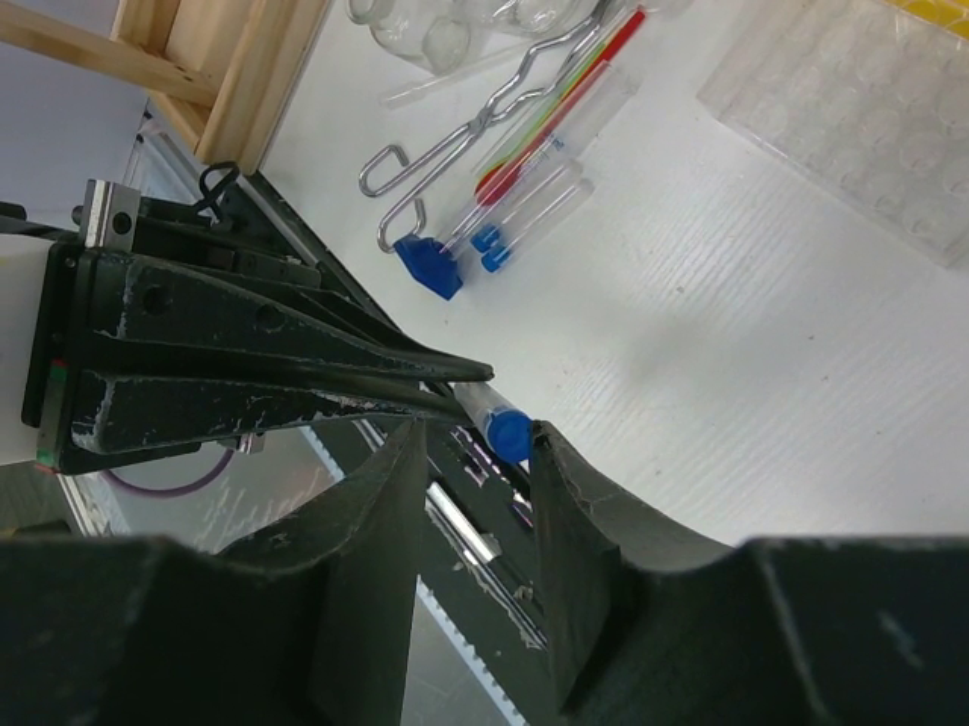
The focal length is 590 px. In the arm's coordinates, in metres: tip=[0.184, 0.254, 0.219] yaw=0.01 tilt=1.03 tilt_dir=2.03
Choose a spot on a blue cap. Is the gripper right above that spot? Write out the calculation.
Blue cap: at (509, 427)
Spot straight below the gripper: (708, 393)
Error right in the image ≈ 0.003 m
Error up in the image ≈ 0.000 m
Image right, in the arm's axes = (cos(yaw), sin(yaw)) = (cos(0.01), sin(0.01)) = (1.000, 0.010)
Image up, in the arm's axes = (-sin(yaw), cos(yaw)) = (-0.010, 1.000)
Move = error right · image right + error up · image up = 0.003 · (1.000, 0.010) + 0.000 · (-0.010, 1.000) = (0.003, 0.000) m
New position = tip + move = (0.184, 0.254) + (0.003, 0.000) = (0.187, 0.254) m
Distance to move = √(0.003² + 0.000²) = 0.003 m
Lined up (within 0.02 m)? 0.003 < 0.02, so yes
